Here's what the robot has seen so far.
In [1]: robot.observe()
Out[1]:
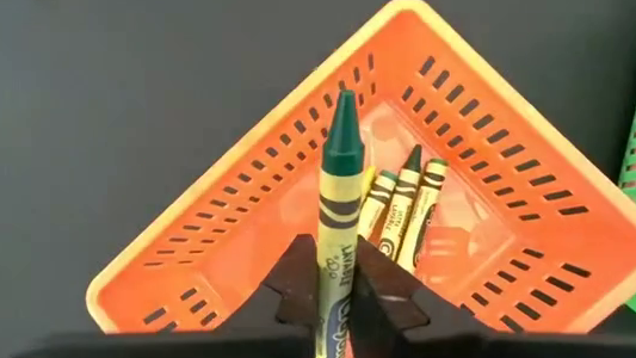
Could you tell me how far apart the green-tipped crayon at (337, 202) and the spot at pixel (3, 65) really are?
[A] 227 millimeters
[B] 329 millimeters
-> [A]
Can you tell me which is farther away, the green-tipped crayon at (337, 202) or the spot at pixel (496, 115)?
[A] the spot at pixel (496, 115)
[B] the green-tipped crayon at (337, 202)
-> [A]
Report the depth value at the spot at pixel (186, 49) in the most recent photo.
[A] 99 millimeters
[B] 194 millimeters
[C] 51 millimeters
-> [B]
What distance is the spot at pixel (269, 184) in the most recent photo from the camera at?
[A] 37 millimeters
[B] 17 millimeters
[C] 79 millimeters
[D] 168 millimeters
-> [D]
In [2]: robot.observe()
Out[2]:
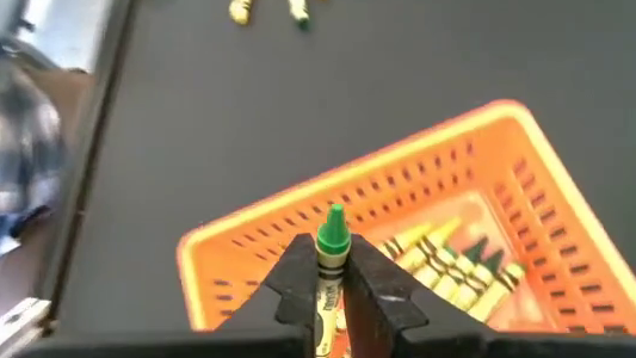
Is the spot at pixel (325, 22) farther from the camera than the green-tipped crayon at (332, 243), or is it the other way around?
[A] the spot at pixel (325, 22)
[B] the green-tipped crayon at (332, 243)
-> [A]
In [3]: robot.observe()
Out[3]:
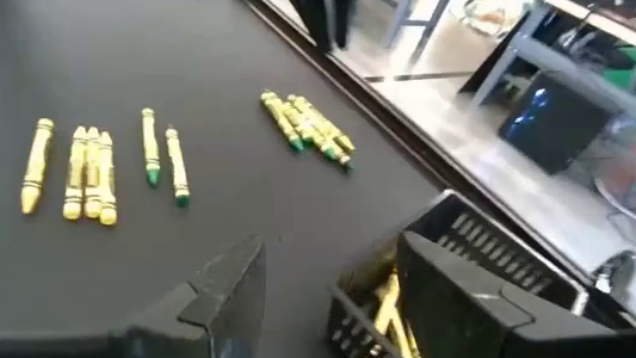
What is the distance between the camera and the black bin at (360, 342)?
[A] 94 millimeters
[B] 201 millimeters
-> [B]
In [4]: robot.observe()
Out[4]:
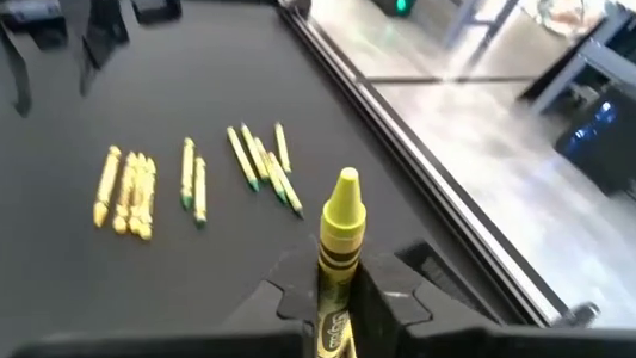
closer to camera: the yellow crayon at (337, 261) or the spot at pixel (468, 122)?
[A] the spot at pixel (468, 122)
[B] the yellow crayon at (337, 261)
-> [B]
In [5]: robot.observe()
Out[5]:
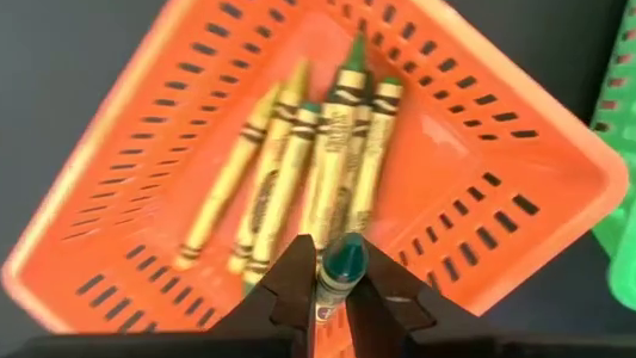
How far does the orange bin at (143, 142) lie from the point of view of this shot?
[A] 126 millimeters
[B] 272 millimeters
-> [A]
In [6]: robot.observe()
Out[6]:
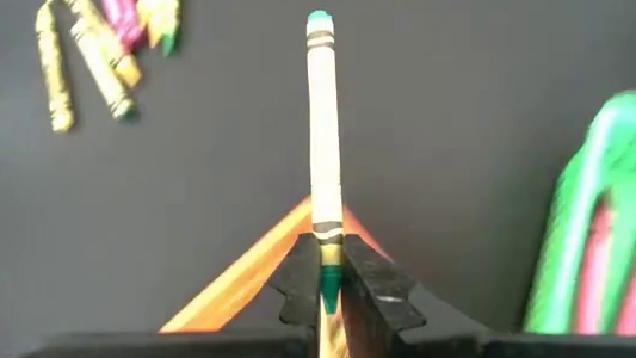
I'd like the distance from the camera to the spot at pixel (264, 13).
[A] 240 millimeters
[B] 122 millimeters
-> [A]
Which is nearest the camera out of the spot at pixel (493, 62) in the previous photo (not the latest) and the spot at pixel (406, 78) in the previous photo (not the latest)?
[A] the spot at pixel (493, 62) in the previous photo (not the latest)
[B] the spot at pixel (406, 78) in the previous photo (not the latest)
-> [A]
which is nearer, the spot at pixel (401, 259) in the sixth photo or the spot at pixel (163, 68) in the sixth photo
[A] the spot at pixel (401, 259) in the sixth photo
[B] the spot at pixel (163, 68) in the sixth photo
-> [A]
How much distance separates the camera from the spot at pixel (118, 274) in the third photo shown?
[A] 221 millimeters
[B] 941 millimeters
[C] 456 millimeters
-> [A]
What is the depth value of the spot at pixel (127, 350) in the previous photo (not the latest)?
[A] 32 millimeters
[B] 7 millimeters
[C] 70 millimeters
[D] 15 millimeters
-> [A]
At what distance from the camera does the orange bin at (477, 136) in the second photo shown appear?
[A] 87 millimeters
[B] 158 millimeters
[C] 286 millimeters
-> [B]
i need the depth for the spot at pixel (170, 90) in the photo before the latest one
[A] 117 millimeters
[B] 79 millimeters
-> [A]
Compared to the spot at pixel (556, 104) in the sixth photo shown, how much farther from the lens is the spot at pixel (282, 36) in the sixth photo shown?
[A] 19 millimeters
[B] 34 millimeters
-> [B]
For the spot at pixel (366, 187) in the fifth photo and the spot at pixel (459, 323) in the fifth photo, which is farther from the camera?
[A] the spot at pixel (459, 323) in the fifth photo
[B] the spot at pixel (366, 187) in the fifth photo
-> [B]
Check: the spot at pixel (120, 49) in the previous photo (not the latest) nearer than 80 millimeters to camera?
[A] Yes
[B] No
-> [B]
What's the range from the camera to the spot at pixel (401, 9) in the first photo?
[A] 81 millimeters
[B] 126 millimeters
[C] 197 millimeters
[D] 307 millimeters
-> [B]
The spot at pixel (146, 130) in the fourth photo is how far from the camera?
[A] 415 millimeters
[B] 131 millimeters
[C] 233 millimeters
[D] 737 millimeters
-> [A]
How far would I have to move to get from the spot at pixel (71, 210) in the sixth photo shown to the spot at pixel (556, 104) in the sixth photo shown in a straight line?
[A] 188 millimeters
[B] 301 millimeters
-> [B]
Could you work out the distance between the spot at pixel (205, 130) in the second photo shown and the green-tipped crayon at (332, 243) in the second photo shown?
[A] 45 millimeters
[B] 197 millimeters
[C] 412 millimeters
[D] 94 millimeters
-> [B]
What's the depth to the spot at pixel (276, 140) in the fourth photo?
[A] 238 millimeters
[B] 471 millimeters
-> [B]
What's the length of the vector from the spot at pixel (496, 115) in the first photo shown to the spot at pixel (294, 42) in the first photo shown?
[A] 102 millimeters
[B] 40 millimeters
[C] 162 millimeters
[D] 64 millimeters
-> [A]
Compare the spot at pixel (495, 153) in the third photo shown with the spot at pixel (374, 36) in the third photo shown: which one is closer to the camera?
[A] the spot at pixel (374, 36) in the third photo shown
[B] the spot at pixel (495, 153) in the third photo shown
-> [B]
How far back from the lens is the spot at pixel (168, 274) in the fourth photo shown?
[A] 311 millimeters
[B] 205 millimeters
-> [A]
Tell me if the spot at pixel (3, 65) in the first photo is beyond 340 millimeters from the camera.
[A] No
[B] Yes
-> [A]
